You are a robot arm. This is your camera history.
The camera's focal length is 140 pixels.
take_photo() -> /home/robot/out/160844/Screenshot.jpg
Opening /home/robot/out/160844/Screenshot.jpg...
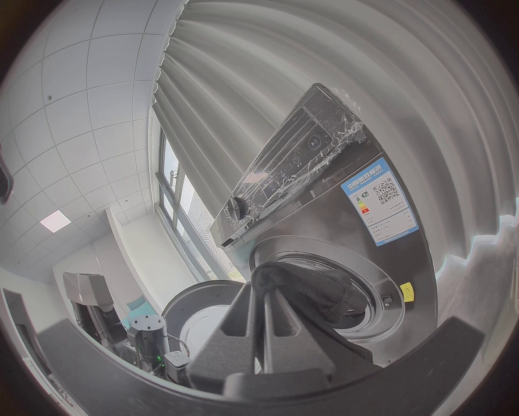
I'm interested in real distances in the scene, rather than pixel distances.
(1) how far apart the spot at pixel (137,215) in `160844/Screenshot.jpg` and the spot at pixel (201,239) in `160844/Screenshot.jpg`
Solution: 2.24 m.
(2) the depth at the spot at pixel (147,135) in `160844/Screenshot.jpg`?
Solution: 1.76 m.
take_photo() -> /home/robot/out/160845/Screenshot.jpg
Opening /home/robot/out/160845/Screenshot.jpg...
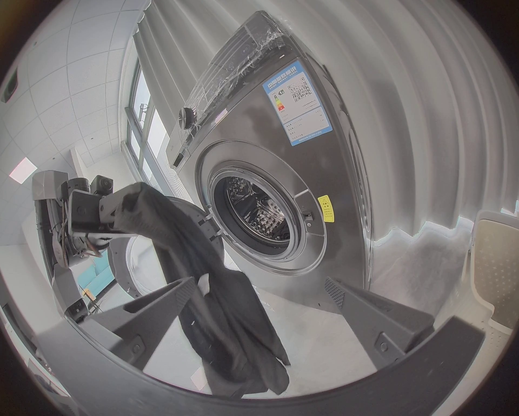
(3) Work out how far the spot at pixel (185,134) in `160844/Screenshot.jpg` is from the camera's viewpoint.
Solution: 1.11 m.
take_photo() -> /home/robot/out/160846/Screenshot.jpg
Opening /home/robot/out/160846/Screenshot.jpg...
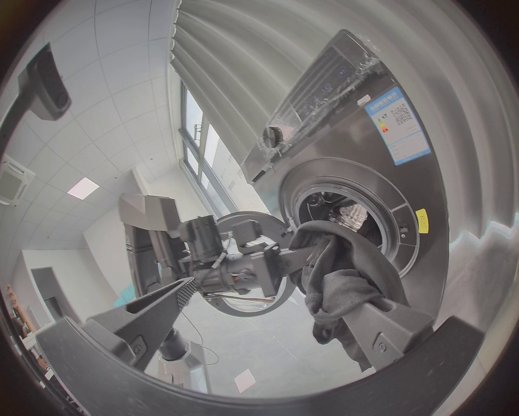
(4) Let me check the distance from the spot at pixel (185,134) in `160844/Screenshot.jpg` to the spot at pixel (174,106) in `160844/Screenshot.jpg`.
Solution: 0.33 m.
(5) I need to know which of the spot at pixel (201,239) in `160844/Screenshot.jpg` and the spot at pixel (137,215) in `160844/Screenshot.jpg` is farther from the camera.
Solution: The spot at pixel (137,215) in `160844/Screenshot.jpg`.
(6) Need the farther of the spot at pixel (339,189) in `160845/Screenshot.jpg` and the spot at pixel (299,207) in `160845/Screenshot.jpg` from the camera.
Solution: The spot at pixel (299,207) in `160845/Screenshot.jpg`.
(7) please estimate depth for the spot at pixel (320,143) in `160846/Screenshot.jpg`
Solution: 0.27 m.
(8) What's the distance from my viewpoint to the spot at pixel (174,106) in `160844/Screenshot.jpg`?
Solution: 1.03 m.
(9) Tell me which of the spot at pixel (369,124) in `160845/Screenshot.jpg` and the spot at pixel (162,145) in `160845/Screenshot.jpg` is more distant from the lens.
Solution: The spot at pixel (162,145) in `160845/Screenshot.jpg`.
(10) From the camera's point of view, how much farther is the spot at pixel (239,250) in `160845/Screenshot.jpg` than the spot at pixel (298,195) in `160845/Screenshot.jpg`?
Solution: 0.31 m.
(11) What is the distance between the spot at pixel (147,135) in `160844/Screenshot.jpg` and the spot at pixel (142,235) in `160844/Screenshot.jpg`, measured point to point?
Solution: 2.55 m.
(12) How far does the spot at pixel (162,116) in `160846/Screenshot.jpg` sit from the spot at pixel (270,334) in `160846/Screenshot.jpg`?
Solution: 3.31 m.
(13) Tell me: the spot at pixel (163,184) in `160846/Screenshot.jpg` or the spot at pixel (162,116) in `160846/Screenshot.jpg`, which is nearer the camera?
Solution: The spot at pixel (162,116) in `160846/Screenshot.jpg`.
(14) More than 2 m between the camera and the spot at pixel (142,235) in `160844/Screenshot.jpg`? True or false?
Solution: True.
